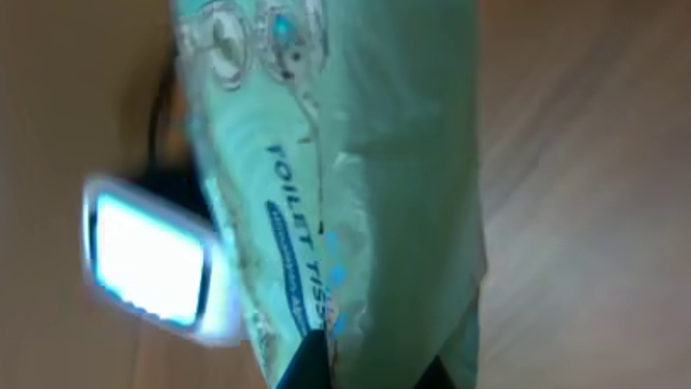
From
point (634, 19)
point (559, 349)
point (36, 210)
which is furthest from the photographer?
point (36, 210)

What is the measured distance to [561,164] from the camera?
23.4 cm

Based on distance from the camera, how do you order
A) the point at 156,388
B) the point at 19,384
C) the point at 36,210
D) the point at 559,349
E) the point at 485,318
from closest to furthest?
1. the point at 559,349
2. the point at 485,318
3. the point at 36,210
4. the point at 19,384
5. the point at 156,388

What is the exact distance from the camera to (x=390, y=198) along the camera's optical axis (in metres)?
0.071

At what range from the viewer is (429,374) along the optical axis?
75 millimetres

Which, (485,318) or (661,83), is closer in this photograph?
(661,83)

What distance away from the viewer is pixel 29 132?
1.094ft

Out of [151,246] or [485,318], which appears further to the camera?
[151,246]

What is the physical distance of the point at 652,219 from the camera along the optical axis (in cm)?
21.8

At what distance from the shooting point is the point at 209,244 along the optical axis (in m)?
0.320

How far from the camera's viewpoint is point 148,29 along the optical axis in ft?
1.143

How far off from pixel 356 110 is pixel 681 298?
0.212 meters

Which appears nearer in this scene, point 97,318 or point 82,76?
point 82,76

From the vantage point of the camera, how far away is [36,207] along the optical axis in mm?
376

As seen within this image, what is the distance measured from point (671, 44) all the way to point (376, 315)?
179 millimetres

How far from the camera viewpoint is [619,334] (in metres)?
0.247

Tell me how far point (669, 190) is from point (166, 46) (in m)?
0.311

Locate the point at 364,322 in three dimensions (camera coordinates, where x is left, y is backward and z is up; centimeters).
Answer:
(-0.3, -7.2, -1.6)

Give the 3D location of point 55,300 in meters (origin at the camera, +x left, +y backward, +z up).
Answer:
(0.233, -0.459, -0.085)

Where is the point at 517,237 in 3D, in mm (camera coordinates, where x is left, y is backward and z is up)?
(-82, -261, -20)

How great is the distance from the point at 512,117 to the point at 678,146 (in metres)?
0.067

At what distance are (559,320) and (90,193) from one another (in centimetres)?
27.4

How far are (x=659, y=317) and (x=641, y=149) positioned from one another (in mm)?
75
